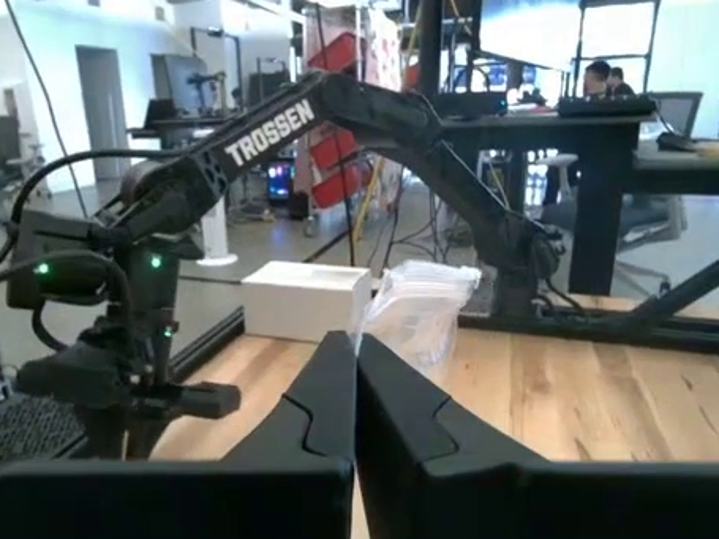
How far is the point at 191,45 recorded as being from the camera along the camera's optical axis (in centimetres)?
459.2

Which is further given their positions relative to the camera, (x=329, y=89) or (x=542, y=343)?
(x=542, y=343)

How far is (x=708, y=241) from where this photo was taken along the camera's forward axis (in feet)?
11.273

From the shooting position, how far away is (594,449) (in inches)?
19.09

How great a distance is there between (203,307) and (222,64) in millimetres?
2880

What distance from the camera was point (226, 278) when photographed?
3.233 metres

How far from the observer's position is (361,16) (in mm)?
3581

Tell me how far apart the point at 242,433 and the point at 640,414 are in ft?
1.305

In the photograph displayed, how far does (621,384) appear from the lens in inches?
23.48

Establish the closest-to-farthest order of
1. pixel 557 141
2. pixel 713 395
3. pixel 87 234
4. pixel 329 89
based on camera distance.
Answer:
1. pixel 87 234
2. pixel 329 89
3. pixel 713 395
4. pixel 557 141

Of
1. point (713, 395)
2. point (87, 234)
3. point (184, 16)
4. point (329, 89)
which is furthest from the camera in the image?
point (184, 16)

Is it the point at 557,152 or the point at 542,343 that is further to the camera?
the point at 557,152

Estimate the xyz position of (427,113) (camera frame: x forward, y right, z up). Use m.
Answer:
(0.543, 0.069, 0.163)

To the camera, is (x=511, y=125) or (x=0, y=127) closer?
(x=511, y=125)

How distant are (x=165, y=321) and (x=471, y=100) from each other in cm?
82.0

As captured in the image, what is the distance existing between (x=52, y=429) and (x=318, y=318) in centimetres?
45.0

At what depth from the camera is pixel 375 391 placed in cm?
8.0

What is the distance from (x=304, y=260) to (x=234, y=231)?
3.787ft

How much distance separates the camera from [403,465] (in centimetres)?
6.8

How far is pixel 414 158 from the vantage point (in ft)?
1.849

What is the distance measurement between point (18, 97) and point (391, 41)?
3.651 meters

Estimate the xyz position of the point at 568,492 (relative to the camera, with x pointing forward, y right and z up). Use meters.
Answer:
(0.037, 0.014, -0.015)

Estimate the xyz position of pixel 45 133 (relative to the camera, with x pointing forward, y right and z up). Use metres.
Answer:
(4.802, -3.151, 1.365)
